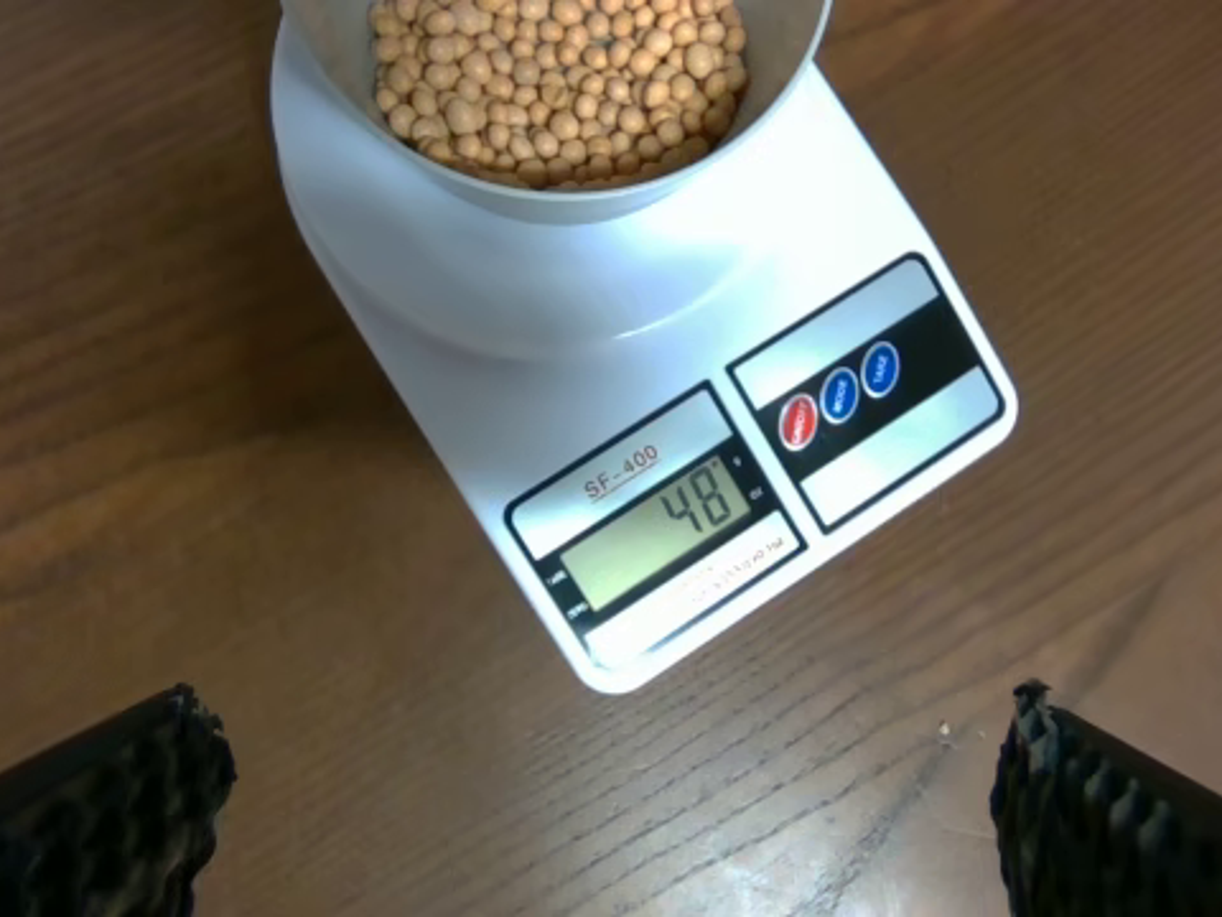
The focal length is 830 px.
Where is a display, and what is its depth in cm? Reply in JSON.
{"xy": [698, 508], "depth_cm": 22.8}
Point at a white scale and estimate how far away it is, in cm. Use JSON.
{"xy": [698, 378], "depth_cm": 22.8}
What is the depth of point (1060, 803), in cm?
8.6
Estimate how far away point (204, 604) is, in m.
0.231
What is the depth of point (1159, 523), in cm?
25.6
